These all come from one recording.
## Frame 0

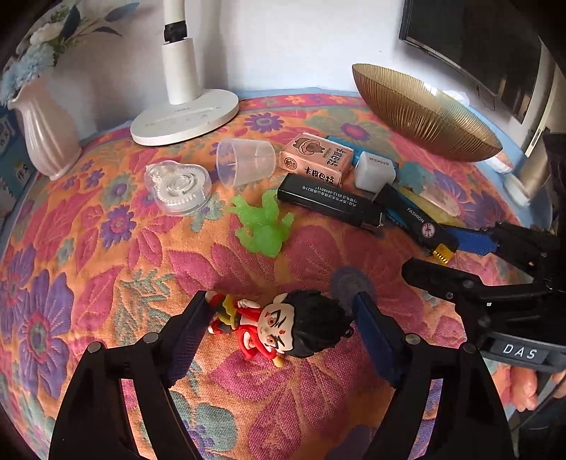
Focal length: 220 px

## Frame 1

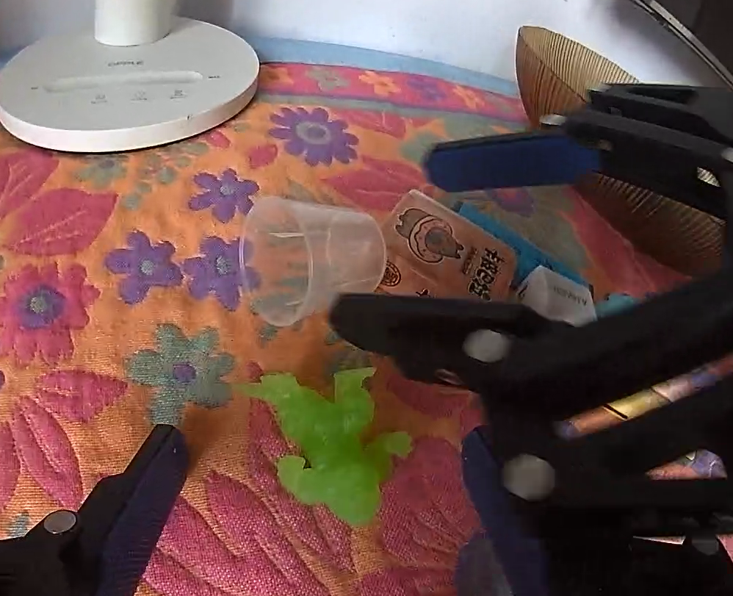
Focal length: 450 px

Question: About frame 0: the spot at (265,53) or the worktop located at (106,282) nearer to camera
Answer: The worktop located at (106,282)

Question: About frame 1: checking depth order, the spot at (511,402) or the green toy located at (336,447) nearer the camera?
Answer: The spot at (511,402)

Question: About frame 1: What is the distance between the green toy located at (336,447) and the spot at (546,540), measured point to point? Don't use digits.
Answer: Seven centimetres

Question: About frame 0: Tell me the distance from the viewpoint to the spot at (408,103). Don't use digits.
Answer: Seventeen centimetres

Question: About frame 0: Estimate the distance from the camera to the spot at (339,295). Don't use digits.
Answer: Twelve centimetres

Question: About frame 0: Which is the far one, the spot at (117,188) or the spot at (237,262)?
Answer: The spot at (117,188)

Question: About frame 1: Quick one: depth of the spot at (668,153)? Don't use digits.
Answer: Ten centimetres

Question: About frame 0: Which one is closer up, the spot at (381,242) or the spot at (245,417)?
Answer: The spot at (245,417)

